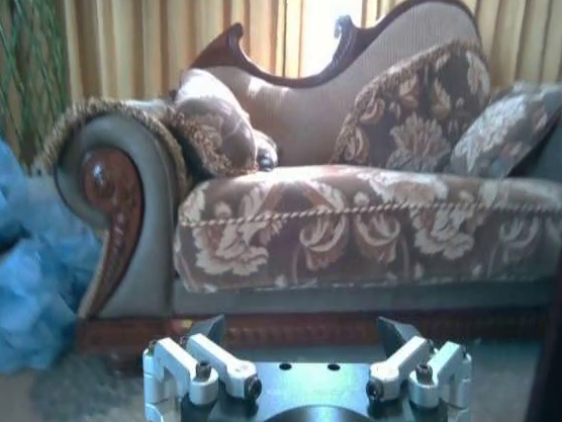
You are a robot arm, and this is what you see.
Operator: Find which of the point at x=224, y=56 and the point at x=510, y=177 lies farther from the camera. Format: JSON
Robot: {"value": "point at x=224, y=56"}
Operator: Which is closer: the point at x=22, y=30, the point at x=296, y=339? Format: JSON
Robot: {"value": "point at x=296, y=339"}
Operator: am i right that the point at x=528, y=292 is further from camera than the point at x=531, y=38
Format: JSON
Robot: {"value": false}
